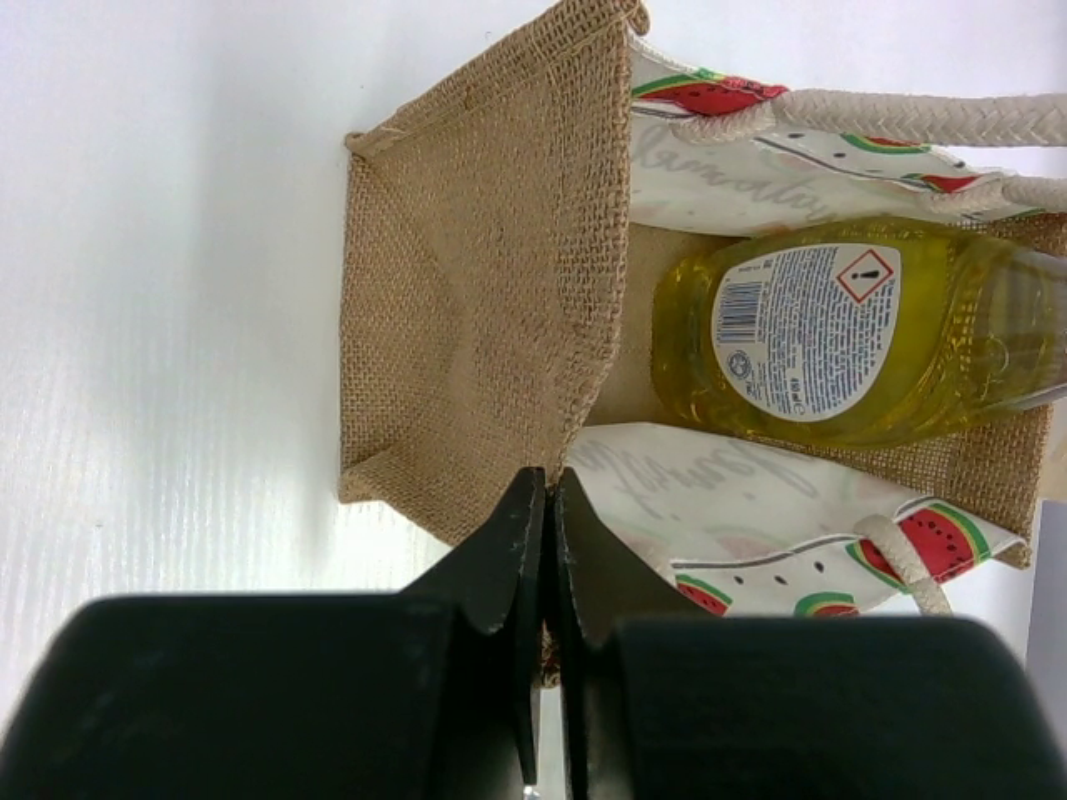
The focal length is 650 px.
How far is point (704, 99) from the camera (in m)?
0.151
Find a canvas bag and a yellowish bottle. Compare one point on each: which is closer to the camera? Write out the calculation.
Canvas bag: pixel (494, 304), depth ≈ 17.4 cm
Yellowish bottle: pixel (879, 332), depth ≈ 23.6 cm
Depths: 17.4 < 23.6
Closer to the camera: canvas bag
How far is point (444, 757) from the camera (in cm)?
3.8
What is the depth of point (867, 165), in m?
0.193
